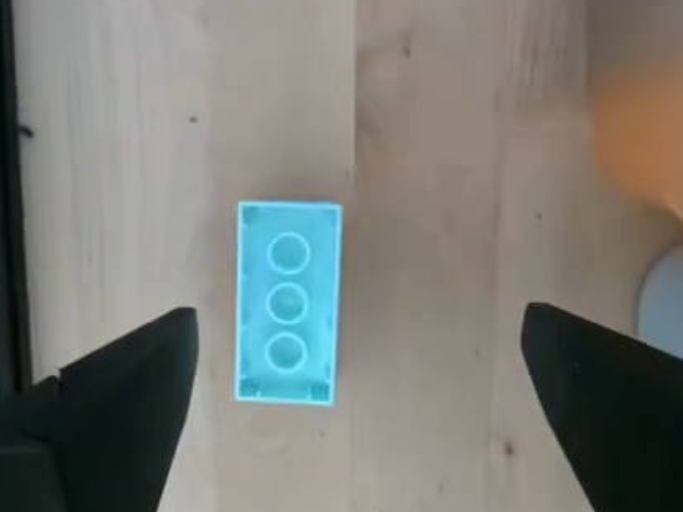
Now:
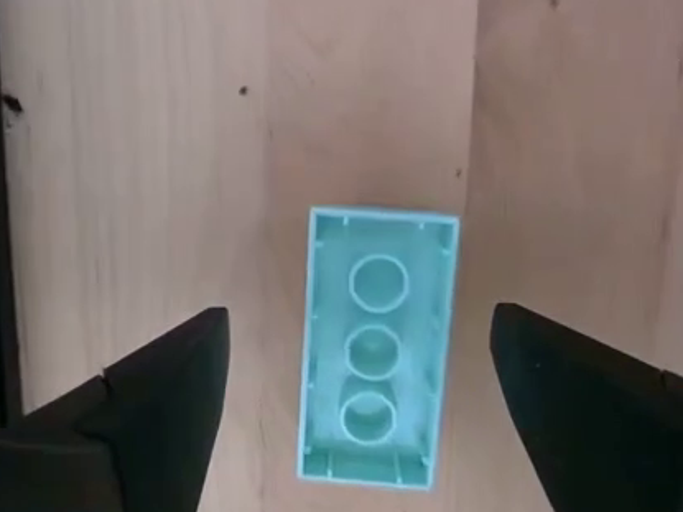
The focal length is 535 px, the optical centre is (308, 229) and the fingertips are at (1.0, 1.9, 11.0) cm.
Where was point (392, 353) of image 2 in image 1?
[301, 304]
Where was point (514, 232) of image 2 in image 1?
[388, 215]
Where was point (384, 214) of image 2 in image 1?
[290, 204]
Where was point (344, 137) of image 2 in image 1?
[264, 150]
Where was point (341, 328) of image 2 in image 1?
[264, 286]
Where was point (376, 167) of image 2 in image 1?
[287, 171]
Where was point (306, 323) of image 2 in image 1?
[238, 281]
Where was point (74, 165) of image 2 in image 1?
[71, 175]
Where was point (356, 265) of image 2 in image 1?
[272, 241]
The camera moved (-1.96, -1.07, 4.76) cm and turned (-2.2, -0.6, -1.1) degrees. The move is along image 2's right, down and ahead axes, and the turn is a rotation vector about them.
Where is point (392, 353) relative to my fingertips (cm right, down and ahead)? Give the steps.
Same point in image 1: (301, 304)
Lens distortion: small
Without the rotation = (301, 304) rotated by (2.2, 0.6, 1.1) degrees = (305, 283)
Disparity in x = 305 - 392 = -87 px
Pixels from centre = 305 - 308 = -3 px
Depth = (focal length · move right - pixels from centre · move ahead) / disparity = (535 · (-1.96) - (-3) · 4.76) / (-87) = (-1048.6 - (-14.28)) / (-87) = -1034.32 / (-87) = 11.9 cm
Right of the camera = (x - centre x) · depth / focal length = (392 - 308) · 11.9 / 535 = 1.9 cm
Down from the camera = (y - centre y) · depth / focal length = (353 - 229) · 11.9 / 535 = 2.8 cm
Offset = (right, down, depth) - fingertips = (1.9, 2.8, 11.9) - (1.0, 1.9, 11.0) = (0.9, 0.9, 0.9) cm
If I closed now, would that point be between the fingertips? maybe
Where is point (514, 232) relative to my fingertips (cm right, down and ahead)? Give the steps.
Same point in image 1: (388, 215)
Lens distortion: small
Without the rotation = (388, 215) rotated by (2.2, 0.6, 1.1) degrees = (394, 196)
Disparity in x = 394 - 514 = -120 px
Pixels from centre = 394 - 308 = 86 px
Depth = (focal length · move right - pixels from centre · move ahead) / disparity = (535 · (-1.96) - 86 · 4.76) / (-120) = (-1048.6 - 409.36) / (-120) = -1457.96 / (-120) = 12.1 cm
Right of the camera = (x - centre x) · depth / focal length = (514 - 308) · 12.1 / 535 = 4.7 cm
Down from the camera = (y - centre y) · depth / focal length = (232 - 229) · 12.1 / 535 = 0.1 cm
Offset = (right, down, depth) - fingertips = (4.7, 0.1, 12.1) - (1.0, 1.9, 11.0) = (3.7, -1.8, 1.1) cm
If I closed now, would that point be between the fingertips? no
